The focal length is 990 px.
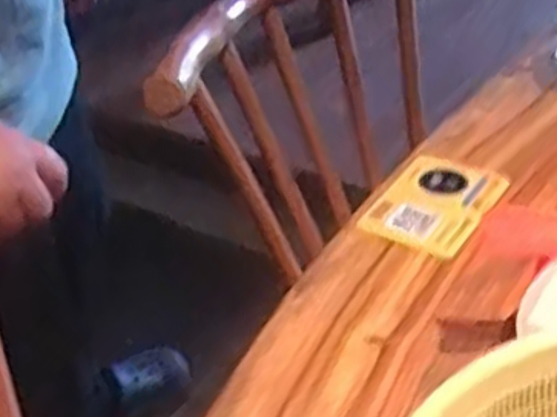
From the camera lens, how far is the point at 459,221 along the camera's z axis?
2.761 feet

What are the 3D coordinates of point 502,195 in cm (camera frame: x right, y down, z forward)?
(19.2, -1.1, 85.9)

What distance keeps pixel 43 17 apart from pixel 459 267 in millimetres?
431

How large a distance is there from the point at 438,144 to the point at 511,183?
3.56 inches

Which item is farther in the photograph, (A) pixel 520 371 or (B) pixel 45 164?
(B) pixel 45 164

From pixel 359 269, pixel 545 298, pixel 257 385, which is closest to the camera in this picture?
pixel 545 298

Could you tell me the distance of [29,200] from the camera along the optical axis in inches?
28.37

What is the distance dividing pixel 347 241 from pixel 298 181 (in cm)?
40.9

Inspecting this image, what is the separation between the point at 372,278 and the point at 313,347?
0.311ft

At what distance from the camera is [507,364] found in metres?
0.530

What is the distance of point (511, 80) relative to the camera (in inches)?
40.63

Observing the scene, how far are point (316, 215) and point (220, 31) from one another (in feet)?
1.018

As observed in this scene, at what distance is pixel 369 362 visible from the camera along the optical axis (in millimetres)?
705

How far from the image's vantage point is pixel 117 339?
1.622 m

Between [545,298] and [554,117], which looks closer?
[545,298]

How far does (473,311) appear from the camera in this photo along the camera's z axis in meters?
0.743

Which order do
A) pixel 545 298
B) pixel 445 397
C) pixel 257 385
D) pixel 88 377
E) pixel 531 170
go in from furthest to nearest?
pixel 88 377 > pixel 531 170 > pixel 257 385 > pixel 545 298 > pixel 445 397

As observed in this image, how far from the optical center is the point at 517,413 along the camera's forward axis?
1.795 feet

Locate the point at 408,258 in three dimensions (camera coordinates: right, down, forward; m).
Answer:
(0.106, 0.041, 0.808)

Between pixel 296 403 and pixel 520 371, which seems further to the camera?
pixel 296 403

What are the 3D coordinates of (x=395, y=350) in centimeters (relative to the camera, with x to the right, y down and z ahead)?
(8.4, 10.3, 71.6)

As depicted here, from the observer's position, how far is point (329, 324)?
742 mm

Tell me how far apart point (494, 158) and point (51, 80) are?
41.8cm
